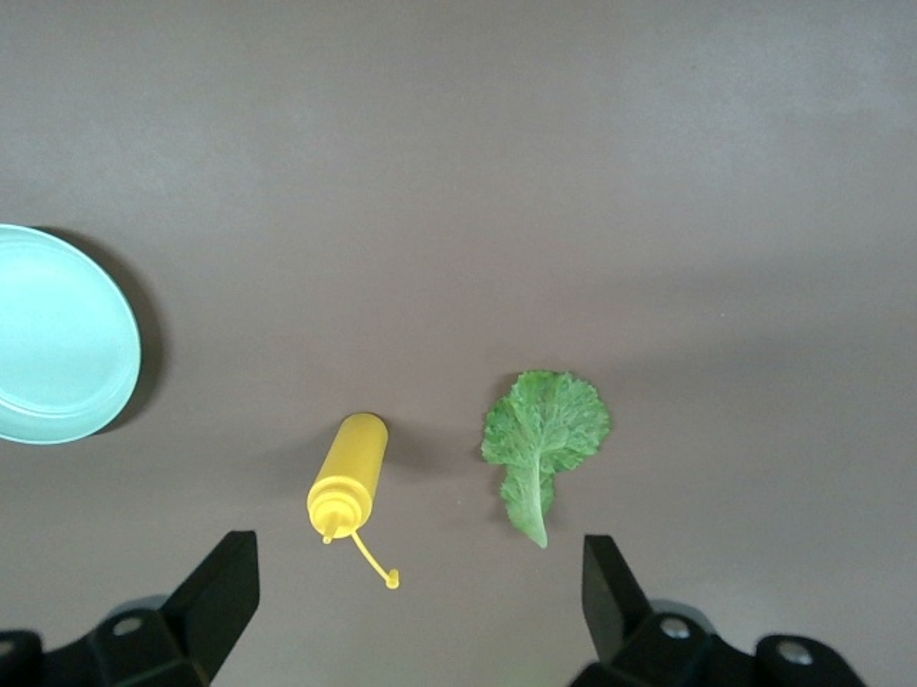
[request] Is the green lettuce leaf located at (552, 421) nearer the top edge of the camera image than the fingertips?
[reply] Yes.
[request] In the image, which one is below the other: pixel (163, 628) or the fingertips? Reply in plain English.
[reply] Pixel (163, 628) appears below the fingertips in the image.
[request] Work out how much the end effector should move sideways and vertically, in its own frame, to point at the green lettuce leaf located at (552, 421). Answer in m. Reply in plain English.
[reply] To center the green lettuce leaf located at (552, 421) on the tool axis, the gripper moves 0.10 m to the right and 0.05 m down.
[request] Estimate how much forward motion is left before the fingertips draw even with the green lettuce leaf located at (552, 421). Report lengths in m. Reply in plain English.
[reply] For the fingertips to be even with the green lettuce leaf located at (552, 421), the arm must advance 0.35 m.
